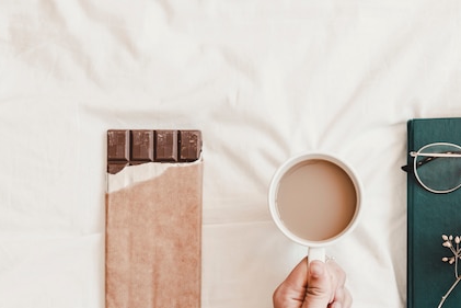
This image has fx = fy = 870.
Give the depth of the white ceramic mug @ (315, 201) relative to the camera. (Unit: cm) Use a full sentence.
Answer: The z-distance from the camera to the white ceramic mug @ (315, 201) is 78.6 centimetres.
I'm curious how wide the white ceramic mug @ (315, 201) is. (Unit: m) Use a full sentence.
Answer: The breadth of the white ceramic mug @ (315, 201) is about 0.083 metres.
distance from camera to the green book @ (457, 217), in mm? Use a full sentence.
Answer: In this image, the depth of the green book @ (457, 217) is roughly 820 millimetres.
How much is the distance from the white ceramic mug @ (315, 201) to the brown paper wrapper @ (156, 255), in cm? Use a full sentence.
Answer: The distance of the white ceramic mug @ (315, 201) from the brown paper wrapper @ (156, 255) is about 17.0 centimetres.
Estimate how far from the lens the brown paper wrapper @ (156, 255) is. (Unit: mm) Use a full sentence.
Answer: From the viewpoint of this photo, the brown paper wrapper @ (156, 255) is 833 millimetres away.
